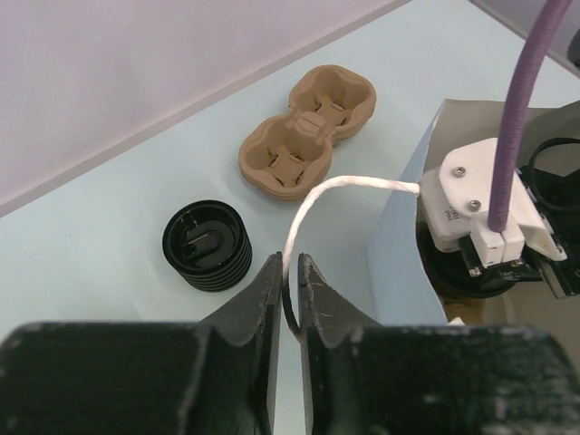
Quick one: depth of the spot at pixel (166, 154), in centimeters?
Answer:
52.1 centimeters
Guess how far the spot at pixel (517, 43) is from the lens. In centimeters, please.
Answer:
58.9 centimeters
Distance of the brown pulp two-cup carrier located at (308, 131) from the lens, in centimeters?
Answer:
45.0 centimeters
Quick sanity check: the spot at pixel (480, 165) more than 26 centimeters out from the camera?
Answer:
no
